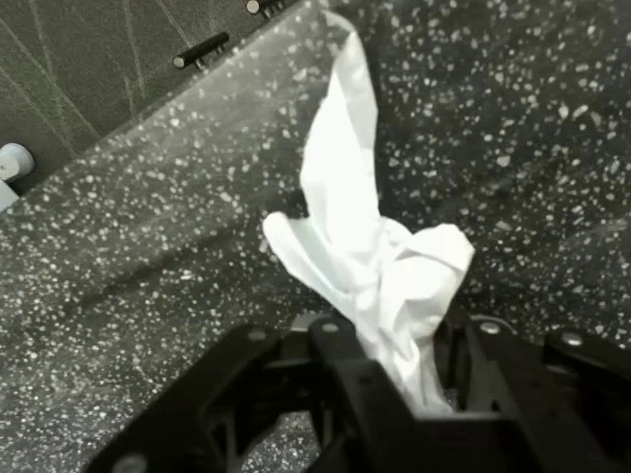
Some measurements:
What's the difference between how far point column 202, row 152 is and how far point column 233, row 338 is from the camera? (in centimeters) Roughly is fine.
Approx. 3 centimeters
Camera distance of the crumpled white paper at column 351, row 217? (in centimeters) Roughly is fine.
Approx. 14 centimeters
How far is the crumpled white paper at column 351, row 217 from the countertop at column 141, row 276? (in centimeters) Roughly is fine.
Approx. 9 centimeters
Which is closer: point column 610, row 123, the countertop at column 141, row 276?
Point column 610, row 123
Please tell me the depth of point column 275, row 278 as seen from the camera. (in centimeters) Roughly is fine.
Approx. 18 centimeters
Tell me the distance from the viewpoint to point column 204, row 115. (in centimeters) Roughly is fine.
Approx. 15 centimeters
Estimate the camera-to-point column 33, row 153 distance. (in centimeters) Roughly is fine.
Approx. 111 centimeters
